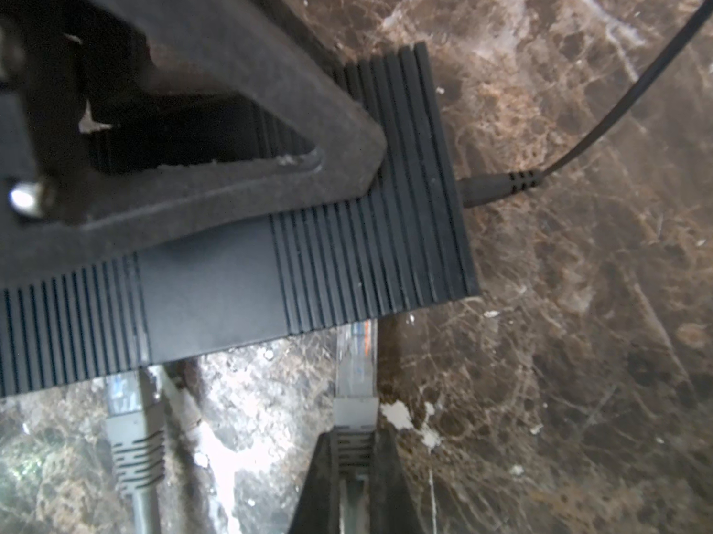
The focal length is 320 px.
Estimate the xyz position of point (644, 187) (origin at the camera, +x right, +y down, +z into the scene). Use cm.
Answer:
(9.5, -2.4, 10.6)

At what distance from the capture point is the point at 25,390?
8.6 cm

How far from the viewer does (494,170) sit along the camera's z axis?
0.359 feet

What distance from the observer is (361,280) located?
8.4cm

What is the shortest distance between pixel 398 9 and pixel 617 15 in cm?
7.5

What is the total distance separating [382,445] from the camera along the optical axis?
8.5 centimetres

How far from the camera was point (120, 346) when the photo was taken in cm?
8.6

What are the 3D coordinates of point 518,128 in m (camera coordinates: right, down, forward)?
(0.055, -0.044, 0.110)

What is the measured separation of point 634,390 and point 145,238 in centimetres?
14.3

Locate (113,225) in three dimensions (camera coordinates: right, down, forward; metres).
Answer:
(-0.047, -0.007, 0.062)

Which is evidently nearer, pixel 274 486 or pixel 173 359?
pixel 173 359

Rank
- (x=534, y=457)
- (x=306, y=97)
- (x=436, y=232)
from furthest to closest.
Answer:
1. (x=534, y=457)
2. (x=436, y=232)
3. (x=306, y=97)

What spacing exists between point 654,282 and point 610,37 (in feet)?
0.258

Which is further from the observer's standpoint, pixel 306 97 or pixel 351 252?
pixel 351 252

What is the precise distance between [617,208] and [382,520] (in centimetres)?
11.2

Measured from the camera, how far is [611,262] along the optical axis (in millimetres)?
105

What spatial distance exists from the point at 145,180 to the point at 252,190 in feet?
0.074

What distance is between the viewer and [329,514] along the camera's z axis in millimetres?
64

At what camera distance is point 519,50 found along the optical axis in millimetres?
111

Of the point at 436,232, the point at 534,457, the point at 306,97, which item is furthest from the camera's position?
the point at 534,457

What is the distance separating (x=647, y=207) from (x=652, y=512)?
9.0cm

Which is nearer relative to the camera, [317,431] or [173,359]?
[173,359]

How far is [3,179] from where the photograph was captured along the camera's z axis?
0.050 m
